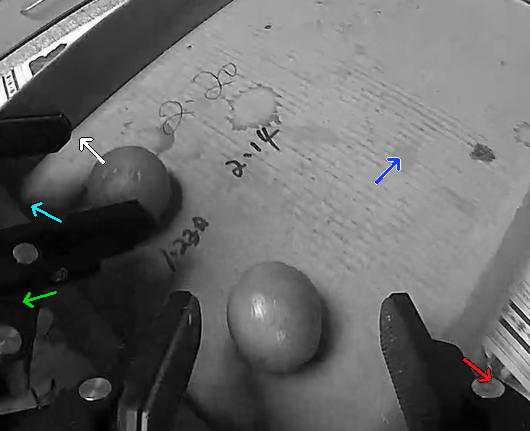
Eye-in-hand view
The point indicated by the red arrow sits 7.8 cm from the camera.
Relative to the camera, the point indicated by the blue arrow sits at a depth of 18.0 cm.
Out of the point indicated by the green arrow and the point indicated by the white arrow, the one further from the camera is the point indicated by the white arrow.
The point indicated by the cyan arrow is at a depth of 19.2 cm.
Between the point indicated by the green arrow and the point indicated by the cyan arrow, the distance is 11.1 cm.
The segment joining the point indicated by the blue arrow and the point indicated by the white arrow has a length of 15.1 cm.
